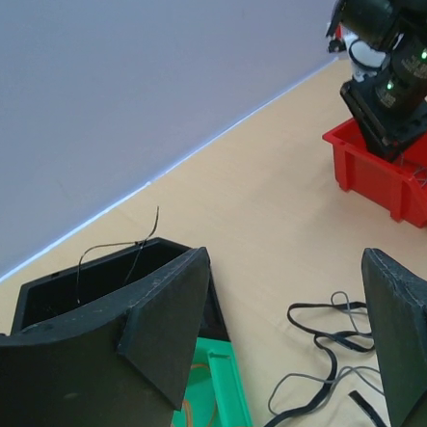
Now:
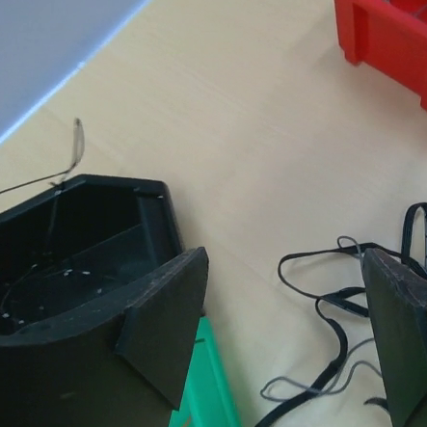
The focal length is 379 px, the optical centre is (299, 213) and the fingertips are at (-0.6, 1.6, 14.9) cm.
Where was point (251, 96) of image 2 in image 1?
[272, 208]
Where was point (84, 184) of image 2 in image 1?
[157, 244]
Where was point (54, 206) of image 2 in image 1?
[136, 257]
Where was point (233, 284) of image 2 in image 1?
[251, 330]
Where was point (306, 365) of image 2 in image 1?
[304, 389]
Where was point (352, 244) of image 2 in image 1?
[344, 301]
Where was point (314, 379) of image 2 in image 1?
[310, 399]
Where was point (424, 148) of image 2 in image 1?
[393, 244]
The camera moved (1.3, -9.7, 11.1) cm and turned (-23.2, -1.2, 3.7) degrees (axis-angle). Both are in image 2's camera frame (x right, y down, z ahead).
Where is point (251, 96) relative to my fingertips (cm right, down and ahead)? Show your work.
Same point in image 1: (272, 208)
Lens distortion: small
Corrected for the turn = (272, 208) rotated by (23.2, 1.2, -3.7) degrees = (272, 47)
Disparity in y = 47 − 96 = -49 px
Pixels from centre = 47 − 213 = -166 px
Depth = (focal length × move down − pixels from centre × move ahead) / disparity = (379 × (-9.7) − (-166) × 11.1) / (-49) = (-3676.3 − (-1842.6)) / (-49) = -1833.7 / (-49) = 37.4 cm
Right of the camera = (x − centre x) × depth / focal length = (251 − 299) × 37.4 / 379 = -4.7 cm
Down from the camera = (y − centre y) × depth / focal length = (96 − 213) × 37.4 / 379 = -11.5 cm
Offset = (right, down, depth) − fingertips = (-4.7, -11.5, 37.4) − (-0.6, 1.6, 14.9) = (-4.1, -13.1, 22.5) cm
Between the fingers? no
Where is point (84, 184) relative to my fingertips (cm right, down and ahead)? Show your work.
Same point in image 1: (157, 244)
Lens distortion: small
Corrected for the turn = (157, 244) rotated by (23.2, 1.2, -3.7) degrees = (157, 96)
Disparity in y = 96 − 184 = -88 px
Pixels from centre = 96 − 213 = -117 px
Depth = (focal length × move down − pixels from centre × move ahead) / disparity = (379 × (-9.7) − (-117) × 11.1) / (-88) = (-3676.3 − (-1298.7)) / (-88) = -2377.6 / (-88) = 27.0 cm
Right of the camera ≈ -15.5 cm
Down from the camera ≈ -2.1 cm
Offset = (right, down, depth) − fingertips = (-15.5, -2.1, 27.0) − (-0.6, 1.6, 14.9) = (-14.9, -3.7, 12.1) cm
Between the fingers? no
